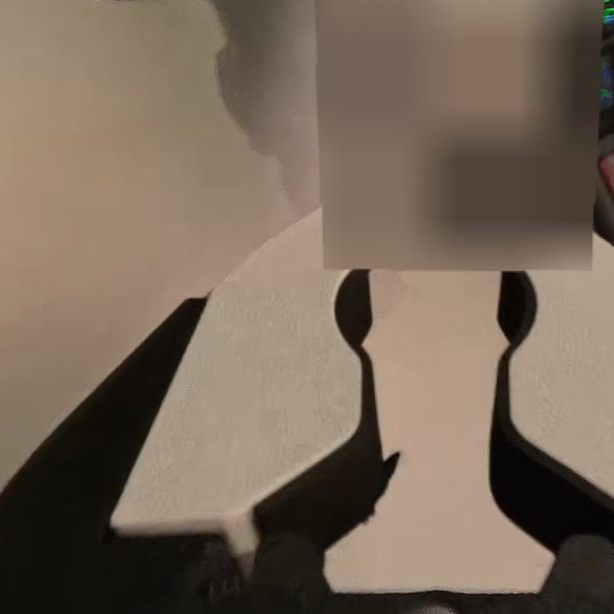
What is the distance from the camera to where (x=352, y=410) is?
0.254ft

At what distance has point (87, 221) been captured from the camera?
7.68 inches

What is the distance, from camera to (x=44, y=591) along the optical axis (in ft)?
0.222

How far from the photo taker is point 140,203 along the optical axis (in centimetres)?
20.3

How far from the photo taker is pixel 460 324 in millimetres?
260

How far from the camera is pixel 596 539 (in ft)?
0.192
